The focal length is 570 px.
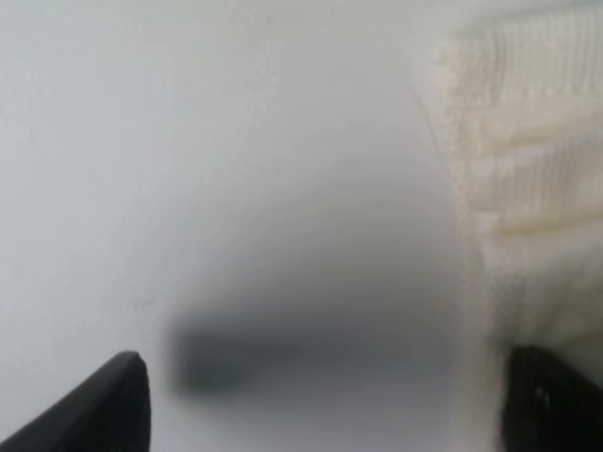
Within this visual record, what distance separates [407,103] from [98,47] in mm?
55

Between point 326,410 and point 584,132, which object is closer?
point 584,132

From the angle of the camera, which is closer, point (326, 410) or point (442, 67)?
point (442, 67)

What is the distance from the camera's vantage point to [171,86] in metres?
0.103

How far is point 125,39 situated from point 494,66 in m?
0.064

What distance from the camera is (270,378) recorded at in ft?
0.402

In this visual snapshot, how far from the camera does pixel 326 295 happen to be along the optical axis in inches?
4.52

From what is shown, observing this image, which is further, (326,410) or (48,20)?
(326,410)

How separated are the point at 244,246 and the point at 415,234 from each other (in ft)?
0.108

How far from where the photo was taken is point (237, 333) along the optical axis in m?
0.120

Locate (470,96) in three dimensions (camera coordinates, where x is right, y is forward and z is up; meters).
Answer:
(0.029, 0.100, 0.022)

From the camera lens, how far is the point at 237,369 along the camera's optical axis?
123 millimetres

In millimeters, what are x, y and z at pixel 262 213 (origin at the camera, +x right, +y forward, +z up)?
(-8, 110, 2)

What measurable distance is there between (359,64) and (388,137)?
0.014 meters

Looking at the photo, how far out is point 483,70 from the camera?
0.321 feet

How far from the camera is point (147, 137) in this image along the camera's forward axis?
0.107m

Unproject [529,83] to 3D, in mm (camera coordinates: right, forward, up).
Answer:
(39, 98, 24)

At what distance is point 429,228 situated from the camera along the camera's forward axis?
0.108m

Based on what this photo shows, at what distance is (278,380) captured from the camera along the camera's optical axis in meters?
0.123

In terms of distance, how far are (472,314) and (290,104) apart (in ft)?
0.177

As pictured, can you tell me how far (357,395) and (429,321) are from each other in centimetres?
2.3
